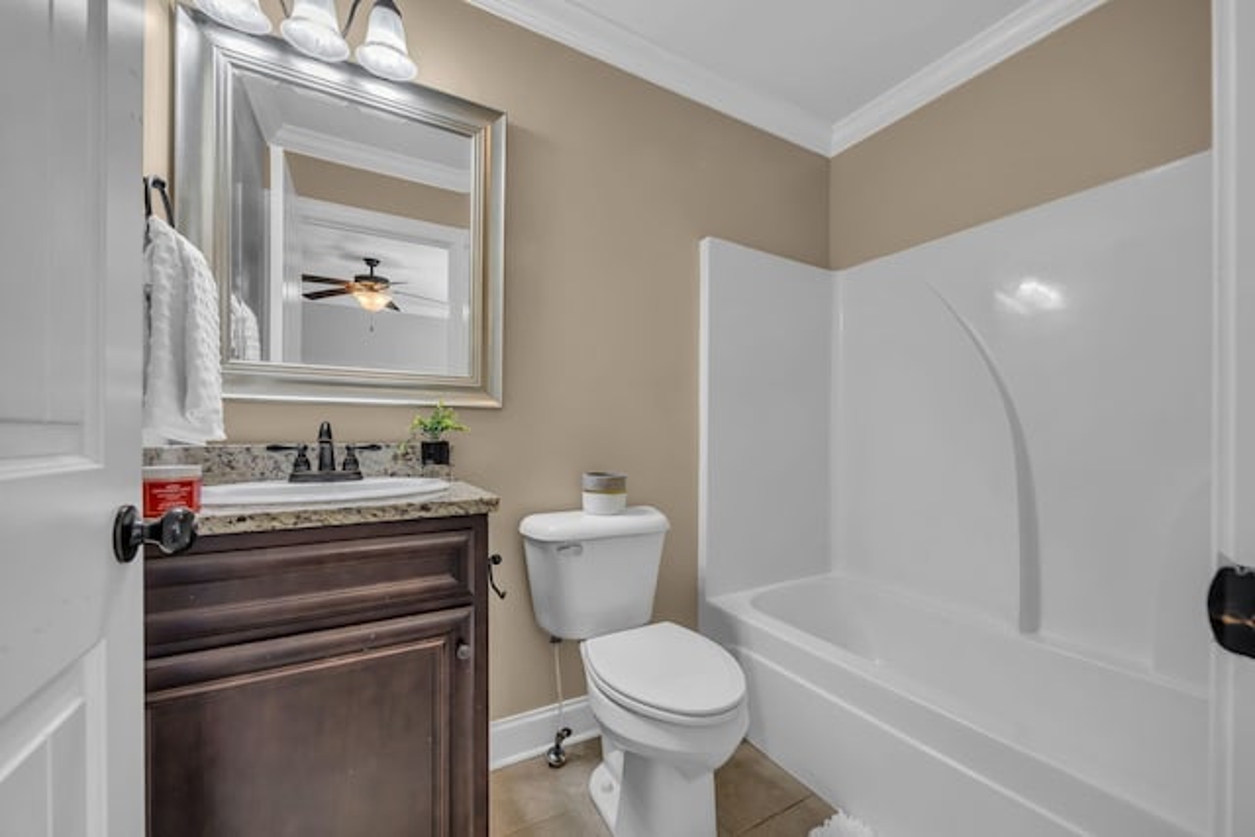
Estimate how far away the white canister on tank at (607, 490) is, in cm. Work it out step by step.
Edges: (581, 494), (627, 494)
Physical size ~ 14.9 cm
Size in the image = 627 - 581 = 46 px
Focal length ~ 520 px
Depth = focal length * physical size / size in the image = 520 * 14.9 / 46 = 168.4 cm
